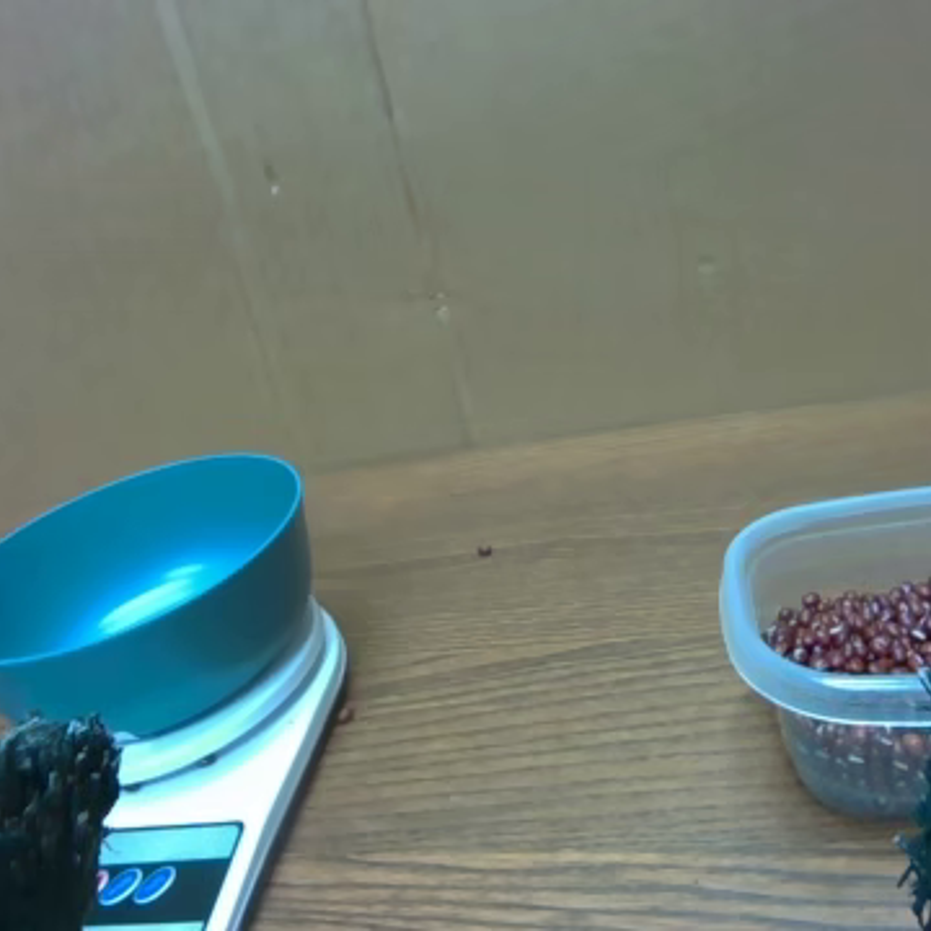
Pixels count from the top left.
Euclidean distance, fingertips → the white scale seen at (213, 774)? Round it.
30 cm
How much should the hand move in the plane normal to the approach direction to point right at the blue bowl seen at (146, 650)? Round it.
15 cm left, 13 cm down
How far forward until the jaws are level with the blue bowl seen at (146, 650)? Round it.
19 cm
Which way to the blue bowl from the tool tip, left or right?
left
